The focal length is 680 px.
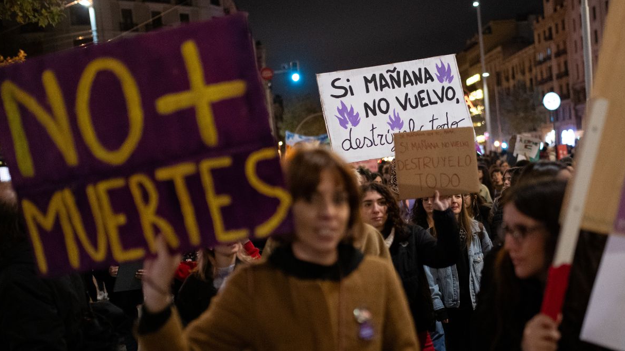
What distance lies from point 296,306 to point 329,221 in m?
0.31

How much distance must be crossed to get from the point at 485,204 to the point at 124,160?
5657 mm

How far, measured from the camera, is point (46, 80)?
2.39 m

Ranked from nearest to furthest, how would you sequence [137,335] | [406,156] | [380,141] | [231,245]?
[137,335]
[231,245]
[406,156]
[380,141]

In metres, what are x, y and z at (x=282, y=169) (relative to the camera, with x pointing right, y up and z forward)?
(-0.10, 0.02, 2.28)

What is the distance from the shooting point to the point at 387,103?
753 cm

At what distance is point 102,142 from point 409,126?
535 centimetres

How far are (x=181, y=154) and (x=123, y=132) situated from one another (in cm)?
23

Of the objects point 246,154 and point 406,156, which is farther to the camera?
point 406,156

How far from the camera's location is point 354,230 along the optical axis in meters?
2.55

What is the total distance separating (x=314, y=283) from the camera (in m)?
2.33

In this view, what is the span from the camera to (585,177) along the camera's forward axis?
6.29 ft

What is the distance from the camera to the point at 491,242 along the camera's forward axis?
21.0 ft

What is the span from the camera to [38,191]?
94.9 inches

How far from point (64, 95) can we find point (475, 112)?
45.3 feet

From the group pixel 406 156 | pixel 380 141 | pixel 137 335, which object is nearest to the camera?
pixel 137 335

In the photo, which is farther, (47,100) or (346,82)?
(346,82)

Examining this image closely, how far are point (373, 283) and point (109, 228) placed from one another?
950 millimetres

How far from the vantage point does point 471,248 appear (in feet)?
19.4

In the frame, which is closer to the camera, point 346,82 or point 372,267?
point 372,267

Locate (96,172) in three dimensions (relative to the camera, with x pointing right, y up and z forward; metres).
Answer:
(-0.76, 0.01, 2.36)

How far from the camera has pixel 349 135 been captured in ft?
24.5

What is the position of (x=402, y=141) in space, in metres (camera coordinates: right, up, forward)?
(0.72, 0.27, 5.39)
